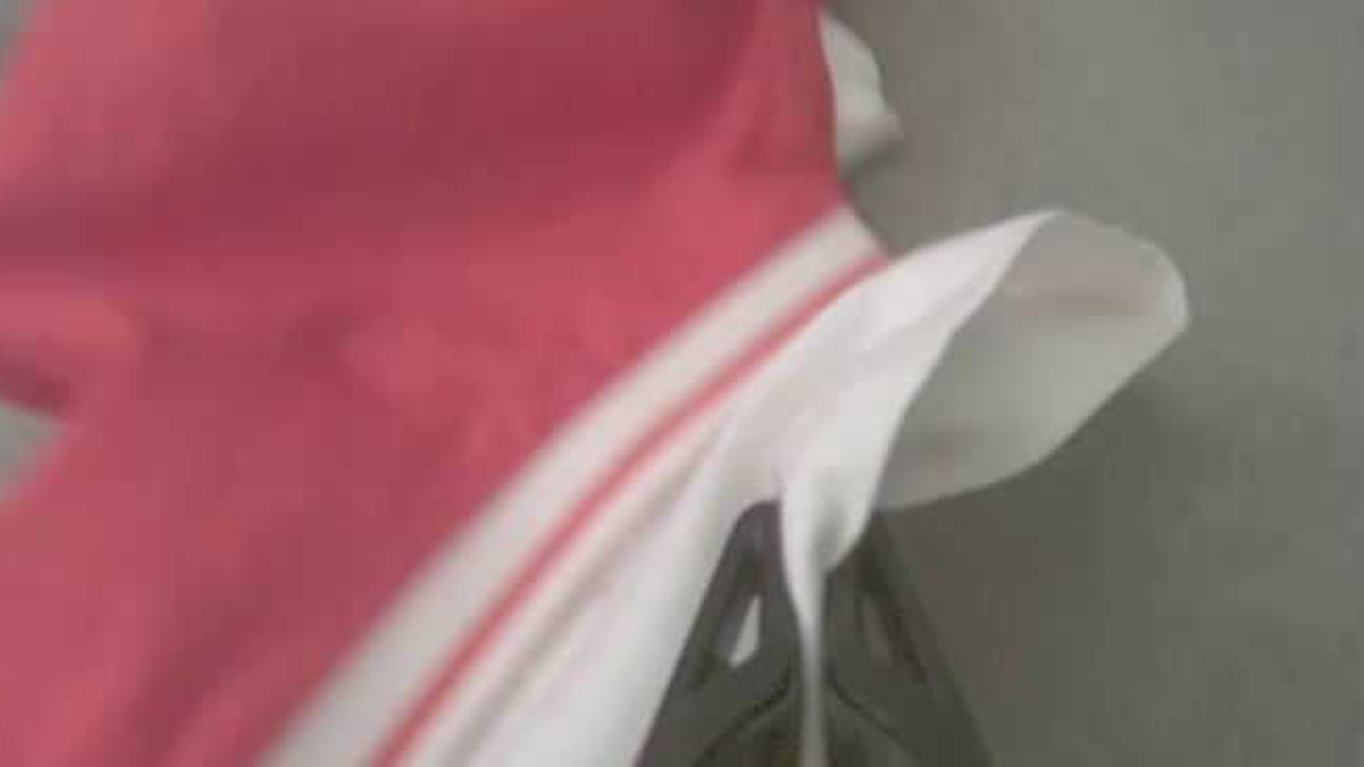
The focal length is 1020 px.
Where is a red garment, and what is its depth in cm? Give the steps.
Location: (410, 134)
Endpoints: (22, 37), (513, 476)
Size in the image = √((513 - 22)² + (476 - 37)²) = 659 px
Physical size ≈ 9.7 cm
Distance from the camera = focal length · physical size / size in the image = 1020 · 9.7 / 659 = 15.0 cm
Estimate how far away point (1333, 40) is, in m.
0.209
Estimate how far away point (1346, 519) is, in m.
0.149
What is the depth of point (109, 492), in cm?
12.8
